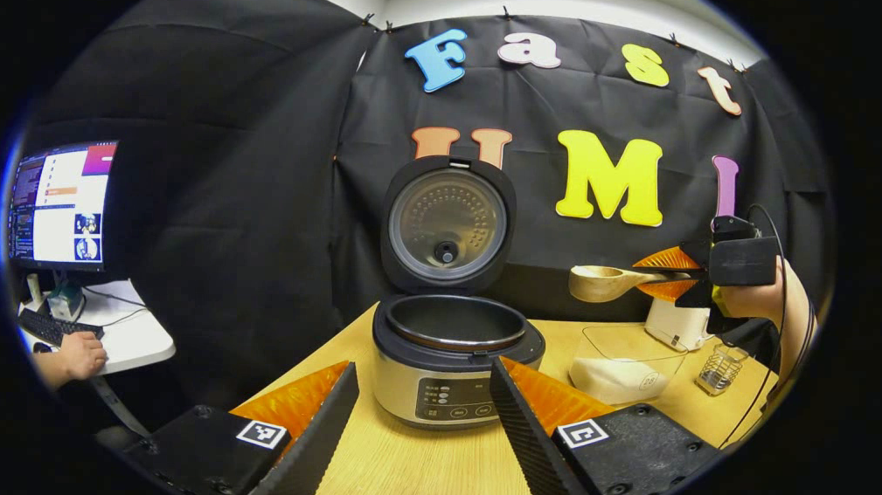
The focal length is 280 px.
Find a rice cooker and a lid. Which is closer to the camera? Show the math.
Rice cooker: at (438, 326), depth ≈ 36.6 cm
Lid: at (450, 194), depth ≈ 40.8 cm
Compare the depths: 36.6 < 40.8
Closer: rice cooker
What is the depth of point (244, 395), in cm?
62.5
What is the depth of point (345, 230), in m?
0.857
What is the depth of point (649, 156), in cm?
55.7
